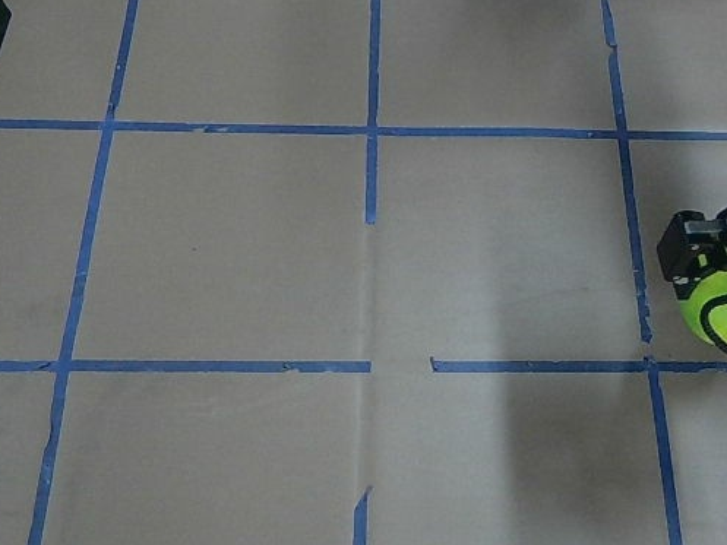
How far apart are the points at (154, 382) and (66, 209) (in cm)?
19.1
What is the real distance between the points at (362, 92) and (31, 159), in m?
0.313
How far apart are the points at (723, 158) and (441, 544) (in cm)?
45.0
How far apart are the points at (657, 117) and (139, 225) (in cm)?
49.7
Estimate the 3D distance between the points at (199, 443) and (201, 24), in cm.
43.6
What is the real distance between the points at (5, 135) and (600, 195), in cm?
55.7
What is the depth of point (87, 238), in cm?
90.2
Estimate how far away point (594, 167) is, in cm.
96.1
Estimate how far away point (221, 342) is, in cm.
86.1
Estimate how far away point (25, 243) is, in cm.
89.6
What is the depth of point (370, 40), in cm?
102.8
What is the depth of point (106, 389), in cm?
83.4
